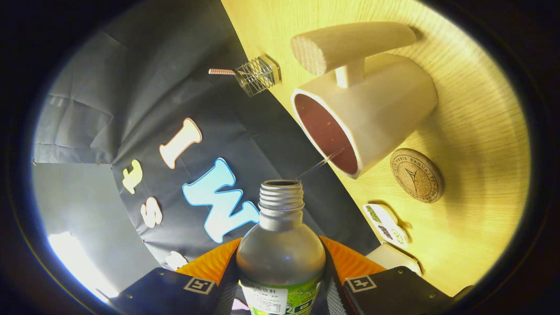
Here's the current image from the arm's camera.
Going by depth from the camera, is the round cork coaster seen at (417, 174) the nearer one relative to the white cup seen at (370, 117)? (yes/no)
No
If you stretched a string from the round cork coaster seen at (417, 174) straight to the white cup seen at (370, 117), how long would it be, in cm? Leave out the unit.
15.3
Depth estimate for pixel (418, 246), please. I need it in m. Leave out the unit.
0.220
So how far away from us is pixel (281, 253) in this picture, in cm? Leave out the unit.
8.5
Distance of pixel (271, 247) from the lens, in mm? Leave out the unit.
89
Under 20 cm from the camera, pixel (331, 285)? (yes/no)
Yes
